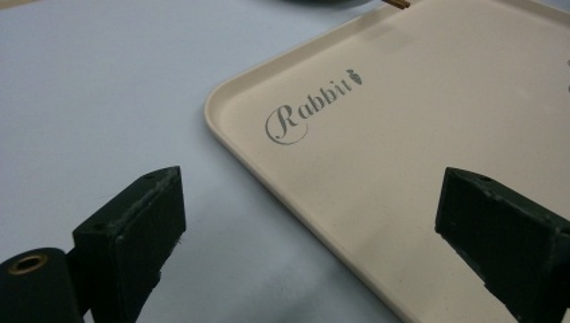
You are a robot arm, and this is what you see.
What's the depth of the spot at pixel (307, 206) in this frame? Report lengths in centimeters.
16.9 cm
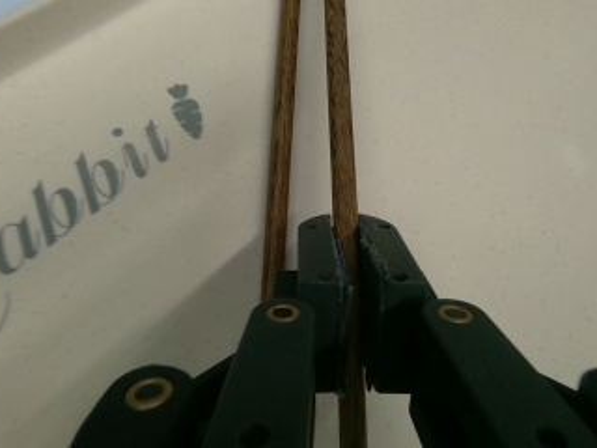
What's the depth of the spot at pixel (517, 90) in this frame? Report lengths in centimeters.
15.6 cm
